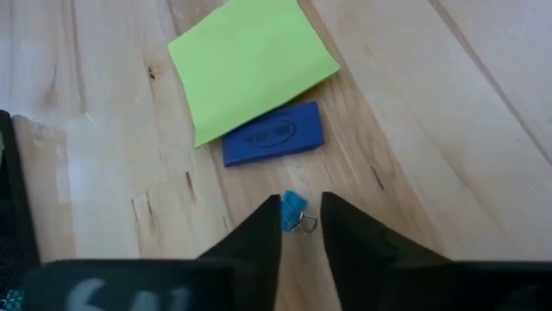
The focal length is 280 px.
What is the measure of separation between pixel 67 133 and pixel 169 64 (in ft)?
0.28

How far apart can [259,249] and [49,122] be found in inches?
8.08

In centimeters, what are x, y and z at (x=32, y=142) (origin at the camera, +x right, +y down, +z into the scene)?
(-17.1, -1.1, 19.2)

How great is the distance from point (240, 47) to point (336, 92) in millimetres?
57

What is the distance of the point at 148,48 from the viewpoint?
0.576 ft

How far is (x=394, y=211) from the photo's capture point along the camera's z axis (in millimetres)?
108

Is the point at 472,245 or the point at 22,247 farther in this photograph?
the point at 22,247

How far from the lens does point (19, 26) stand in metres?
0.23

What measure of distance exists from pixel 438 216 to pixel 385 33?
0.08 m

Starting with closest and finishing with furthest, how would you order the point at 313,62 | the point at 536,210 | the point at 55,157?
the point at 536,210 < the point at 313,62 < the point at 55,157

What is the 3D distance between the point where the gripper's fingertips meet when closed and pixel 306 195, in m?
0.01

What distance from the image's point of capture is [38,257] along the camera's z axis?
16.2 cm

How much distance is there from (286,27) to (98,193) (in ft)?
0.46

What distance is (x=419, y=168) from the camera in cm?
10.9

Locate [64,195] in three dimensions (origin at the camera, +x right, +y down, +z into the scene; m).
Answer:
(-0.131, 0.023, 0.170)

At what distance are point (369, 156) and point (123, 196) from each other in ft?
0.43

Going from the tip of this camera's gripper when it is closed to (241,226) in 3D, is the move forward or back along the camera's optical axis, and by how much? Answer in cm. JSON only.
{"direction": "back", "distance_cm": 3.4}

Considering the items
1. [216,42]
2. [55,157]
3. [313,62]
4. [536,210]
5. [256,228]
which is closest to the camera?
[256,228]

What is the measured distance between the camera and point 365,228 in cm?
7.3

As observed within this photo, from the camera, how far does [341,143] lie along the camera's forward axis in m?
0.12

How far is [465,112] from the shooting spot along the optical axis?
0.11 m

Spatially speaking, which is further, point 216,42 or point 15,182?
point 15,182

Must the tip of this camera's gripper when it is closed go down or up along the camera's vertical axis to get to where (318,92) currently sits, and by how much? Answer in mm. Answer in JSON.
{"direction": "up", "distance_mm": 50}

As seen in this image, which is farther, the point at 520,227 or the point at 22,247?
the point at 22,247

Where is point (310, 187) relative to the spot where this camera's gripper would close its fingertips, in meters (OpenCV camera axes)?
(0.004, -0.007, 0.012)

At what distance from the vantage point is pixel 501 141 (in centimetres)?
10.2

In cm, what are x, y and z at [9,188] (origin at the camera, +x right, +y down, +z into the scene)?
(-17.0, 1.9, 17.5)
